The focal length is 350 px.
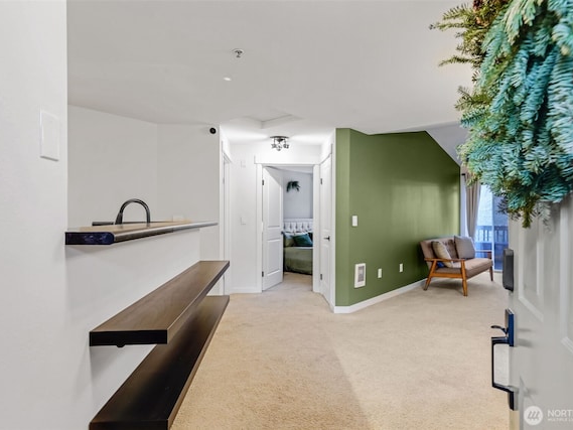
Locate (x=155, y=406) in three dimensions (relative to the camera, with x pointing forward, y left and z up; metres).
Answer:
(1.06, 0.40, -0.58)

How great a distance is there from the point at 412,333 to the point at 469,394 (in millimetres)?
1182

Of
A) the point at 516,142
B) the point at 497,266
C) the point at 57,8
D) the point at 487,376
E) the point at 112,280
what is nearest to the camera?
the point at 516,142

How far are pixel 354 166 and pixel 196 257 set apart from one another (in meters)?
2.69

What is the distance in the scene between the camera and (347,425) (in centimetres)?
194

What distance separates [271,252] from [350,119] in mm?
2613

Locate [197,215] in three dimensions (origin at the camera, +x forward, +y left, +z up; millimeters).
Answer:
(4020, 1022, 1)

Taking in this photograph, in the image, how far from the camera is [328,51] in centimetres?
215

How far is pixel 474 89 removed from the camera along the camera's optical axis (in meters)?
0.75

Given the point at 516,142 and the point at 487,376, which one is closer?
the point at 516,142

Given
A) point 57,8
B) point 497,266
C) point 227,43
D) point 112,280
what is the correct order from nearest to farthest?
point 57,8, point 112,280, point 227,43, point 497,266

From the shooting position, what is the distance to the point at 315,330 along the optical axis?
11.6 feet

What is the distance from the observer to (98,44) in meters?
2.11

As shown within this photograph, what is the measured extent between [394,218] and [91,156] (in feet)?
12.8

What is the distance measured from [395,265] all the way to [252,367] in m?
3.02

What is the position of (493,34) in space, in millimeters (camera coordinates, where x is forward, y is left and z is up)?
(635, -387, 336)

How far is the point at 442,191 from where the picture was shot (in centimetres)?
621

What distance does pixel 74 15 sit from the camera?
1.79 meters

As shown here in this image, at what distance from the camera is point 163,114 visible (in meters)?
3.61

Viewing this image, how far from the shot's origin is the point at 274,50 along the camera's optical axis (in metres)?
2.15

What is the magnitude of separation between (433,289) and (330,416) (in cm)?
390

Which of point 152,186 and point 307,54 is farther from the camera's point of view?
point 152,186
